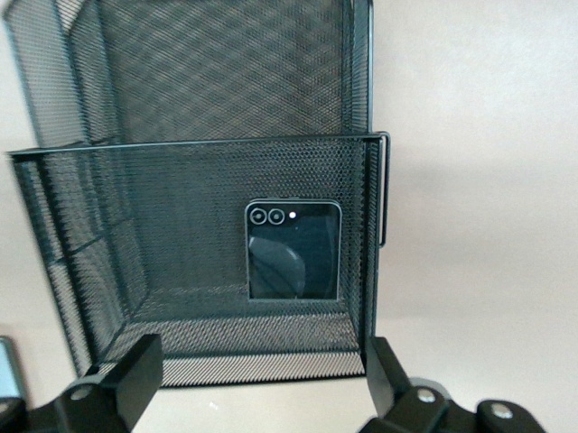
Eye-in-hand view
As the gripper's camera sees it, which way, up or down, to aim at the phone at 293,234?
Up
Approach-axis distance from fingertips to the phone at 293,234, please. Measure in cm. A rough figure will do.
11cm
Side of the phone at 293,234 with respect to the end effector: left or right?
Right
